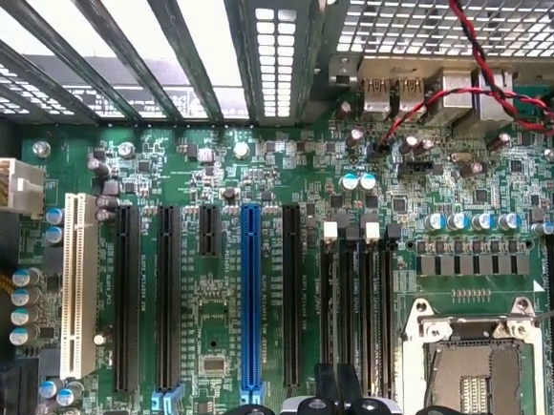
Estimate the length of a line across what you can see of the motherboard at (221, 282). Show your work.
True size ≈ 27.1 cm
Opposite edges: (18, 287), (546, 276)
Size in the image = √((546 - 18)² + (287 - 276)²) = 528 px
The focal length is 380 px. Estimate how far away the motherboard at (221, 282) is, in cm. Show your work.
Distance from the camera = focal length × true size / size in the image = 380 × 27.1 / 528 = 19.5 cm
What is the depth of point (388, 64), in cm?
17.3
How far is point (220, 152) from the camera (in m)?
0.196
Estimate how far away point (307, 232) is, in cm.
19.6
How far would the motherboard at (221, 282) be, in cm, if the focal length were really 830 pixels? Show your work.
Distance from the camera = focal length × true size / size in the image = 830 × 27.1 / 528 = 42.6 cm
